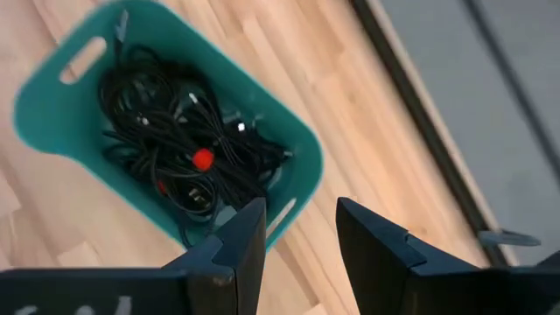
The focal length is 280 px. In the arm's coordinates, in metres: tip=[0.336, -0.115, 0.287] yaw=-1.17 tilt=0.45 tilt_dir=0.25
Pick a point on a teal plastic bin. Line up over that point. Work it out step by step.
Teal plastic bin: pixel (61, 122)
Going straight down, the gripper lands at: (270, 190)
Error right in the image ≈ -0.239 m
Error up in the image ≈ 0.079 m
Image right, in the arm's axes = (cos(yaw), sin(yaw)) = (cos(-1.17), sin(-1.17)) = (0.390, -0.921)
Image up, in the arm's axes = (-sin(yaw), cos(yaw)) = (0.921, 0.390)
Move = error right × image right + error up × image up = -0.239 × (0.390, -0.921) + 0.079 × (0.921, 0.390) = (-0.020, 0.251) m
New position = tip + move = (0.336, -0.115) + (-0.020, 0.251) = (0.316, 0.136) m
Length of the move = √((-0.020)² + 0.251²) = 0.252 m
Lined up before moving (within 0.02 m)? 0.252 ≥ 0.02, so no
